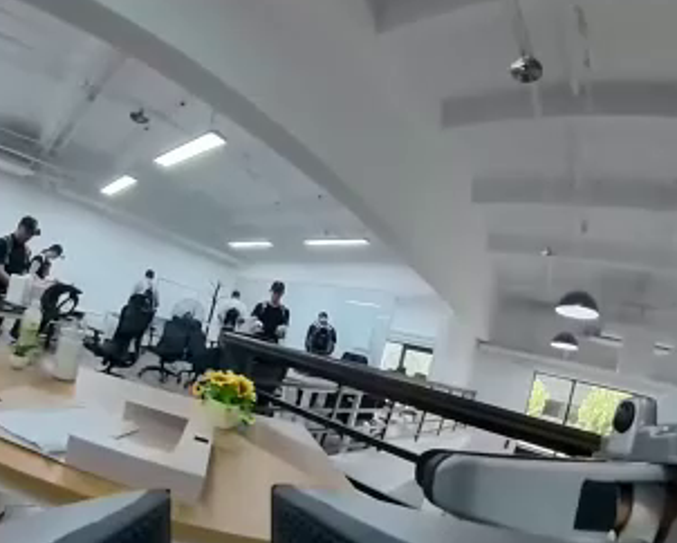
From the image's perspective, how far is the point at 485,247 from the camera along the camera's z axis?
20.300 feet

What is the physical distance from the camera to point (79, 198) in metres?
4.683

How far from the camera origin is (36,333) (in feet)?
2.578

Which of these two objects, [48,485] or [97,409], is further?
[97,409]

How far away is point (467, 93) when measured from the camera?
341.5 cm

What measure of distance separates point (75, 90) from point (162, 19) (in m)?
3.294

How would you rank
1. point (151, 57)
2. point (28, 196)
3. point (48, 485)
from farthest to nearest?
1. point (28, 196)
2. point (151, 57)
3. point (48, 485)

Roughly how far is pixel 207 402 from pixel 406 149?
3010 mm

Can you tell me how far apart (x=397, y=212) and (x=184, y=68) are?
82.93 inches

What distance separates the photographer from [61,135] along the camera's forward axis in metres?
3.932

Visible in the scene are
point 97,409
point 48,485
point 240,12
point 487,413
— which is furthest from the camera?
point 240,12

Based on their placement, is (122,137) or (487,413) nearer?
(487,413)

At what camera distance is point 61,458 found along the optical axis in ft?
1.210

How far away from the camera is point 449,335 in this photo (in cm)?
608.9

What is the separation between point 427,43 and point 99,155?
17.455 ft

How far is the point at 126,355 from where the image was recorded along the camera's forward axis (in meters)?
2.965

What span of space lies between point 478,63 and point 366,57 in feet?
3.639

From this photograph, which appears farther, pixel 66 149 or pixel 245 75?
pixel 66 149

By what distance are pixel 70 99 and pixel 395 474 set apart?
20.436 ft

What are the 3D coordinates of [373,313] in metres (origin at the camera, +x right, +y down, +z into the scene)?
(0.612, 0.707, 6.040)

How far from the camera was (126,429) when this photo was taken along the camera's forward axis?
0.590 m

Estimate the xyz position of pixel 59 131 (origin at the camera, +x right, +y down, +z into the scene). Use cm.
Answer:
(-391.0, -232.2, 381.8)

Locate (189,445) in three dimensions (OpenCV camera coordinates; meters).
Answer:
(-0.264, 0.326, 0.533)
